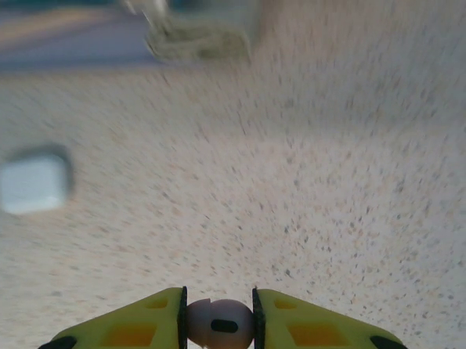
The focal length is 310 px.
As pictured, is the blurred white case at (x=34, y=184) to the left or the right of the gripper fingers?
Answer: Left
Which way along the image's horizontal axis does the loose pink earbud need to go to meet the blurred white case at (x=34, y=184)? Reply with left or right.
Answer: Left
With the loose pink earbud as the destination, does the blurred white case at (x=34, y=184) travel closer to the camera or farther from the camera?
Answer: Closer
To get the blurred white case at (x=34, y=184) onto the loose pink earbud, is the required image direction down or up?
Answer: Down
